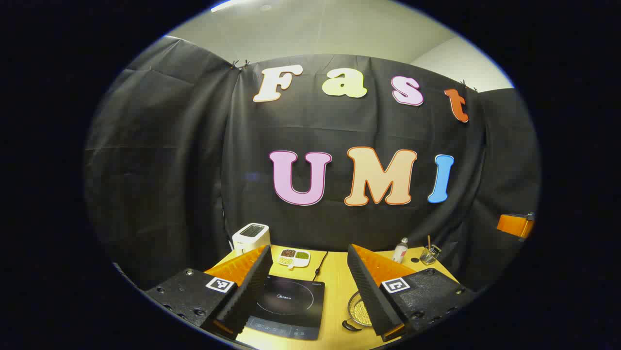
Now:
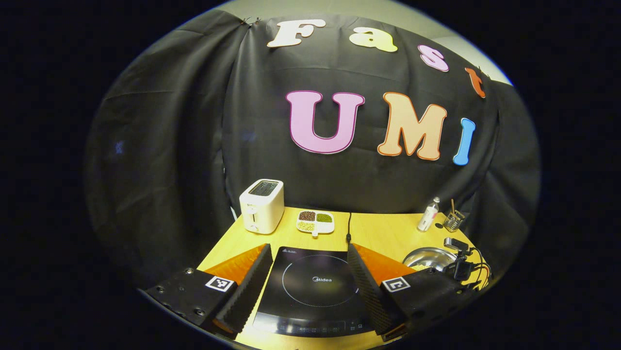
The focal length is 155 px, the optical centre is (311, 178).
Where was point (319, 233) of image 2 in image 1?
[295, 266]
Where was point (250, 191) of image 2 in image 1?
[241, 232]
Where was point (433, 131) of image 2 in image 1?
[401, 177]
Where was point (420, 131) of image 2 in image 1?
[386, 180]
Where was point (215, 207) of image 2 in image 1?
[216, 240]
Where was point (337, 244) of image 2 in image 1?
[308, 275]
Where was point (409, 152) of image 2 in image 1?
[377, 201]
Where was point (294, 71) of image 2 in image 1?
[274, 130]
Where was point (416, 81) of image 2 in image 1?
[384, 127]
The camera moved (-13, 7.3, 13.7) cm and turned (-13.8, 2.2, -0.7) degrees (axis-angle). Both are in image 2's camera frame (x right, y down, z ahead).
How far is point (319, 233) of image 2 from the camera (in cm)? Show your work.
In image 1: (295, 266)
Lens distortion: too large to triangulate
Depth by eye ~ 54.3 cm
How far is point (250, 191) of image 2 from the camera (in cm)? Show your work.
In image 1: (241, 232)
Lens distortion: too large to triangulate
Depth by eye ~ 52.1 cm
